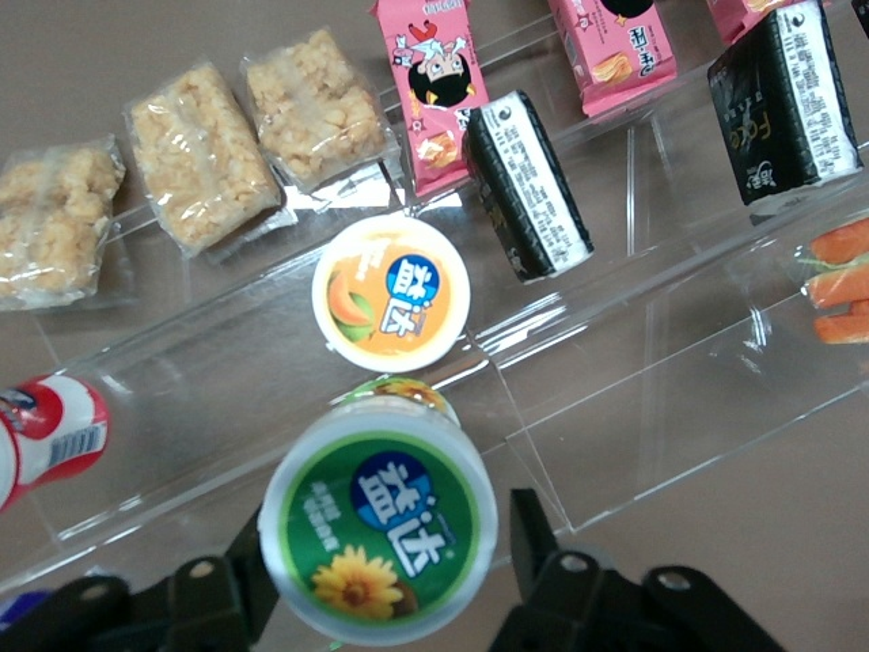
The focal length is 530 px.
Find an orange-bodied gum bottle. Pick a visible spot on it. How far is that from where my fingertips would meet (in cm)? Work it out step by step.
Where the fingertips would meet: pixel (407, 506), depth ≈ 15.5 cm
Orange-bodied gum bottle: pixel (390, 294), depth ≈ 17.9 cm
Forward = object depth − fingertip depth = 17.9 − 15.5 = 2.4 cm
Right of the fingertips ≈ -0.7 cm
Down from the fingertips ≈ -6.4 cm
Distance = √(forward² + right² + down²) = √(2.4² + (-0.7)² + (-6.4)²) = 6.9 cm
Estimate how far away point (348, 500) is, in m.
0.122
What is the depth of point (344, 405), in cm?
13.4
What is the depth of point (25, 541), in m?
0.341
